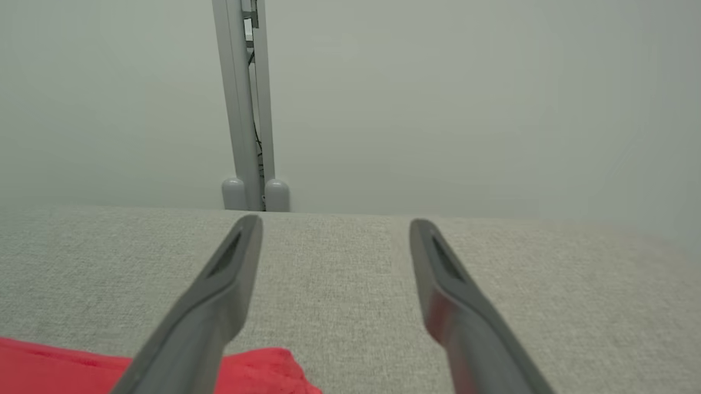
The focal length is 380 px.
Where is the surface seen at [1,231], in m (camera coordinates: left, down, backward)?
(0.274, 0.027, -0.276)

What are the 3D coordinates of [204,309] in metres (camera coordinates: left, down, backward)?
(0.029, 0.022, -0.072)

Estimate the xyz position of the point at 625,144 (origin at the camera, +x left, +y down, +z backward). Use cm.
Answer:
(-40.7, -7.8, -55.8)

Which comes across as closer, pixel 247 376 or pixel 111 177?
pixel 247 376

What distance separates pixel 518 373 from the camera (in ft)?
0.209

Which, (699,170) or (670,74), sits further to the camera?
(699,170)

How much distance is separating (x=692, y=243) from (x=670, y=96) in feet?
0.992

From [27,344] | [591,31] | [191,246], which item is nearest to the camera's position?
[27,344]

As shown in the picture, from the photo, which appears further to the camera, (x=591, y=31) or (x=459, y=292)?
(x=591, y=31)

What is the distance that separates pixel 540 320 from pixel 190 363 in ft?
0.713

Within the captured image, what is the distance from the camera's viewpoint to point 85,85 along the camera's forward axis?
1.719 ft

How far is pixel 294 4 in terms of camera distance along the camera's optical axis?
0.471 metres

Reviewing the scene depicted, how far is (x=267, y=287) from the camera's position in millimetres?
231

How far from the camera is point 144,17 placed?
1.572 feet

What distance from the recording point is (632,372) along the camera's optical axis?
0.630 ft

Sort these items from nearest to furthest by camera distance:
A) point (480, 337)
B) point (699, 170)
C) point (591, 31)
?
point (480, 337) → point (591, 31) → point (699, 170)

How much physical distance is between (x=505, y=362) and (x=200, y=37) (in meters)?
0.540

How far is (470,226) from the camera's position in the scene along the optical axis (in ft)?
1.068

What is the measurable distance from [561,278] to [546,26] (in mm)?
366

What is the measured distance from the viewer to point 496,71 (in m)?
0.509

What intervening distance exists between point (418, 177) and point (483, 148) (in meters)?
0.105

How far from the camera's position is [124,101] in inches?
21.14

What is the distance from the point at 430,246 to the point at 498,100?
496 mm
